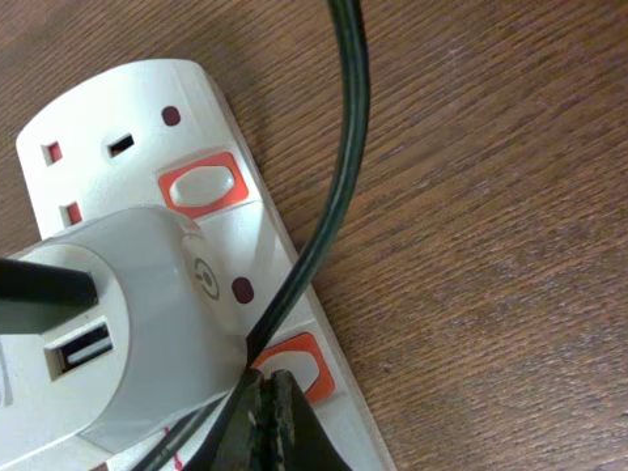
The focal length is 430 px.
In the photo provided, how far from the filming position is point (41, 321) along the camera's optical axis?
0.234 feet

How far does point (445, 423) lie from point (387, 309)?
32 mm

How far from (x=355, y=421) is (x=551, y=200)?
7.7 centimetres

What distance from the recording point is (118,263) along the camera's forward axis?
0.258 ft

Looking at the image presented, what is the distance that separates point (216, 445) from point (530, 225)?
9.8cm

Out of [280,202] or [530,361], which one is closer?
[530,361]

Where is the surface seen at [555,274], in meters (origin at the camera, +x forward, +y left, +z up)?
(0.116, -0.062, -0.010)

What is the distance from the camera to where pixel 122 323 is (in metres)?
0.07

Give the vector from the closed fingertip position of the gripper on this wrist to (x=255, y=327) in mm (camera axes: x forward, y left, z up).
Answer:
(7, 4, 12)

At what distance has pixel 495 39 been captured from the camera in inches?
5.07

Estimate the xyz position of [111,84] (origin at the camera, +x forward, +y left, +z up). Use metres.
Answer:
(0.127, 0.063, 0.047)

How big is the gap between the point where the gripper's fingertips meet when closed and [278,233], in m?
0.04

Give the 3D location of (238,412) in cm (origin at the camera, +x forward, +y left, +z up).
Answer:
(7.0, 1.3, -3.0)

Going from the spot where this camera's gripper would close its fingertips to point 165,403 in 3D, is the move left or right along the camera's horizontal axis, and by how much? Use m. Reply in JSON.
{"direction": "left", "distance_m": 0.019}

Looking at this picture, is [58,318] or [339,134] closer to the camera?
[58,318]

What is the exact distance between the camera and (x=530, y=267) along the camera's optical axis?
0.386 ft

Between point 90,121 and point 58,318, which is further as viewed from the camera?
point 90,121

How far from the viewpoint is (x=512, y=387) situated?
114 mm

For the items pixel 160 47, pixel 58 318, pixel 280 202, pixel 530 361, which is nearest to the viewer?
pixel 58 318

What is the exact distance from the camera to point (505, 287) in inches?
4.64

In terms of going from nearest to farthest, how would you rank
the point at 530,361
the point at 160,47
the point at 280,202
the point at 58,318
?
the point at 58,318
the point at 530,361
the point at 280,202
the point at 160,47

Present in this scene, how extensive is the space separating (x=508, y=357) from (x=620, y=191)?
2.02 inches

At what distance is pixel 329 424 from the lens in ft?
0.34

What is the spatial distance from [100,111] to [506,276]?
0.418 ft

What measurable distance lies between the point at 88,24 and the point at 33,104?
1.57 inches

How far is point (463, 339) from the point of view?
0.12 meters

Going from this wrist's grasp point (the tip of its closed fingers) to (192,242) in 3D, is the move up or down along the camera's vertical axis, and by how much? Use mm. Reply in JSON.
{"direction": "up", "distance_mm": 33}
